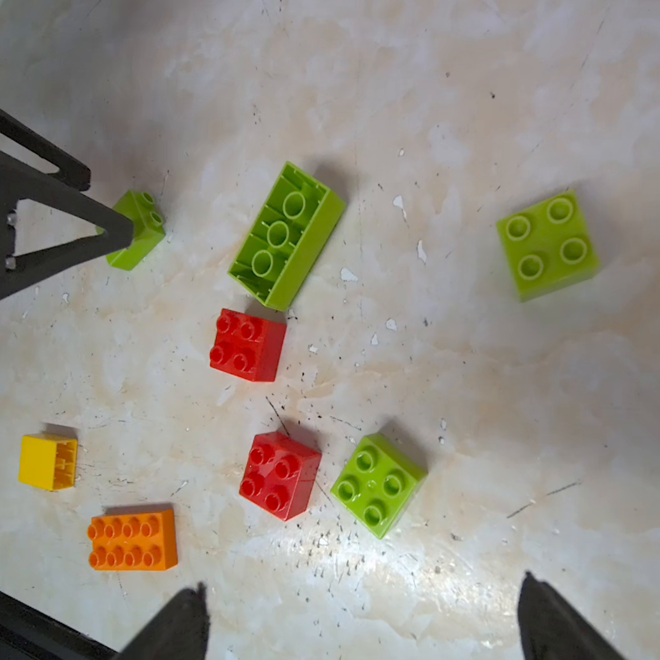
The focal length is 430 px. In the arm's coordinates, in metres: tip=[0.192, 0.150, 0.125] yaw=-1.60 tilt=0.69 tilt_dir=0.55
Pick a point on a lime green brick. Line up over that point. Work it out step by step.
Lime green brick: pixel (379, 479)
Where the gripper would land: (465, 506)
Offset right in the picture ≈ -0.035 m
Offset up in the picture ≈ 0.012 m
Picture right, in the arm's axes = (cos(yaw), sin(yaw)) = (cos(-1.60), sin(-1.60)) = (-0.029, -1.000)
Picture up, in the arm's axes = (-sin(yaw), cos(yaw)) = (1.000, -0.029)
Move = offset right * picture right + offset up * picture up = -0.035 * (-0.029, -1.000) + 0.012 * (1.000, -0.029) = (0.013, 0.035) m
Goal = tip + move = (0.192, 0.150) + (0.013, 0.035) = (0.205, 0.185) m
Distance to move = sqrt(0.013^2 + 0.035^2) = 0.037 m
Lined up already (within 0.02 m)? 0.037 >= 0.02, so no
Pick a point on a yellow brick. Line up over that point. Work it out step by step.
Yellow brick: pixel (48, 452)
Where the gripper would land: (465, 506)
Offset right in the picture ≈ -0.282 m
Offset up in the picture ≈ 0.012 m
Picture right, in the arm's axes = (cos(yaw), sin(yaw)) = (cos(-1.60), sin(-1.60)) = (-0.029, -1.000)
Picture up, in the arm's axes = (-sin(yaw), cos(yaw)) = (1.000, -0.029)
Move = offset right * picture right + offset up * picture up = -0.282 * (-0.029, -1.000) + 0.012 * (1.000, -0.029) = (0.020, 0.282) m
Goal = tip + move = (0.192, 0.150) + (0.020, 0.282) = (0.212, 0.432) m
Distance to move = sqrt(0.020^2 + 0.282^2) = 0.283 m
Lined up already (within 0.02 m)? 0.283 >= 0.02, so no
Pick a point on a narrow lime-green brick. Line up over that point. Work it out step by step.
Narrow lime-green brick: pixel (302, 208)
Where the gripper would land: (465, 506)
Offset right in the picture ≈ -0.081 m
Offset up in the picture ≈ 0.142 m
Picture right, in the arm's axes = (cos(yaw), sin(yaw)) = (cos(-1.60), sin(-1.60)) = (-0.029, -1.000)
Picture up, in the arm's axes = (-sin(yaw), cos(yaw)) = (1.000, -0.029)
Move = offset right * picture right + offset up * picture up = -0.081 * (-0.029, -1.000) + 0.142 * (1.000, -0.029) = (0.144, 0.077) m
Goal = tip + move = (0.192, 0.150) + (0.144, 0.077) = (0.336, 0.227) m
Distance to move = sqrt(0.144^2 + 0.077^2) = 0.163 m
Lined up already (within 0.02 m)? 0.163 >= 0.02, so no
